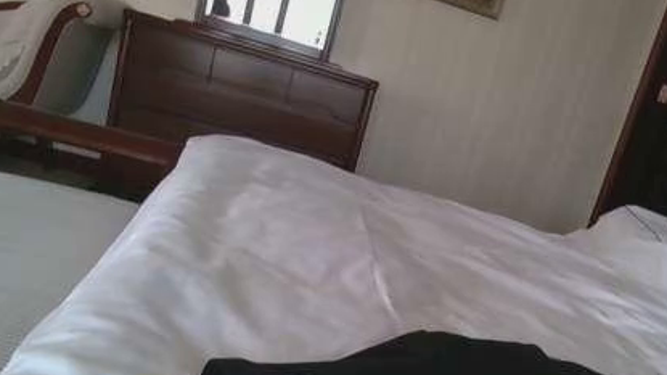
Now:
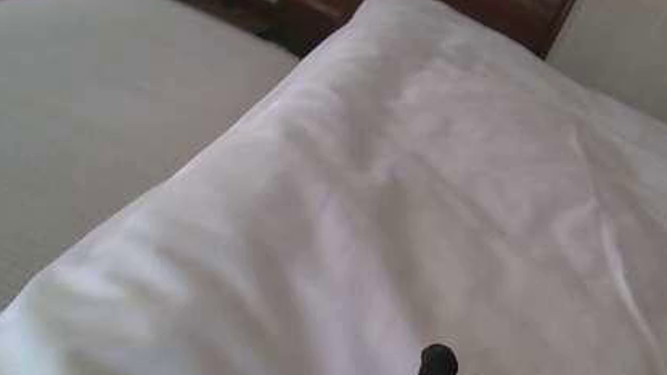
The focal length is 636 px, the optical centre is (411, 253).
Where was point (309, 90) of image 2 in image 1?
[157, 221]
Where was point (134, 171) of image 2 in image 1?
[26, 308]
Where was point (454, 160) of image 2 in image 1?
[269, 248]
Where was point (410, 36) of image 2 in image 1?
[227, 170]
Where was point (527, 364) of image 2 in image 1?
[318, 337]
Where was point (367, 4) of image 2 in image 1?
[187, 150]
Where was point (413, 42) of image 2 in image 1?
[230, 174]
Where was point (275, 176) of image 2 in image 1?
[151, 271]
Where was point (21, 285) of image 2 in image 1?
out of view
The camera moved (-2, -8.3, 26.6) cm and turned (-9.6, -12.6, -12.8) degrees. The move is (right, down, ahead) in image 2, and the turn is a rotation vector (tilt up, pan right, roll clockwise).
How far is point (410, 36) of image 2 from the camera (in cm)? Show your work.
Match in image 1: (227, 170)
Lens distortion: small
Corrected for the turn = (227, 170) rotated by (9.6, 12.6, 12.8) degrees = (401, 40)
Parallax in x = 401 - 410 = -9 px, too small to triangulate
Depth ≈ 96.3 cm
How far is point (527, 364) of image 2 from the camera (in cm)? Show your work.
Match in image 1: (318, 337)
Lens distortion: small
Corrected for the turn = (318, 337) rotated by (9.6, 12.6, 12.8) degrees = (454, 223)
Parallax in y = 223 - 364 = -141 px
Pixels from centre = 223 - 253 = -30 px
Depth = (focal length × move down - pixels from centre × move ahead) / parallax = (636 × (-8.3) - (-30) × 26.6) / (-141) = (-5278.8 - (-798)) / (-141) = -4480.8 / (-141) = 31.8 cm
